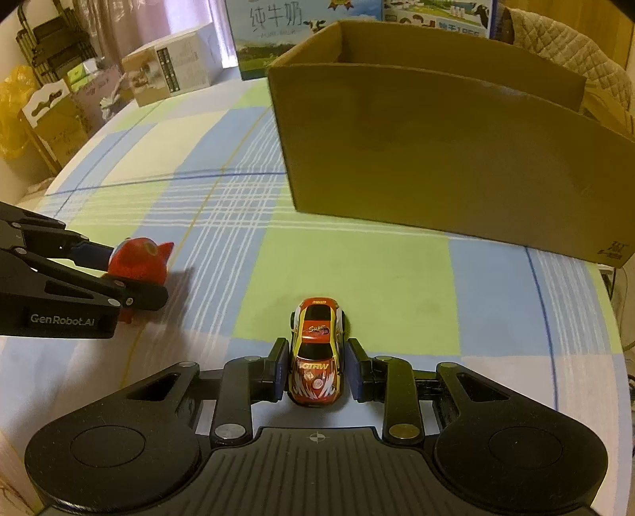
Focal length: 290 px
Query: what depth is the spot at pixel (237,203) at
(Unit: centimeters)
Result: Roughly 26.3 cm.
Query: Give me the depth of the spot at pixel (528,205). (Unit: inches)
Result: Roughly 6.7 in from the viewpoint.
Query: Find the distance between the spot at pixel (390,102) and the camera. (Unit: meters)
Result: Looks like 0.144 m.
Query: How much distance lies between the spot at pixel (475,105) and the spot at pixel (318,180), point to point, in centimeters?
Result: That's roughly 12.3 cm.
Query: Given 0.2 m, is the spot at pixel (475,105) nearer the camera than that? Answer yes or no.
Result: Yes
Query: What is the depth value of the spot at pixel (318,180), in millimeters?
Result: The camera is 211 mm from the spot at pixel (318,180).
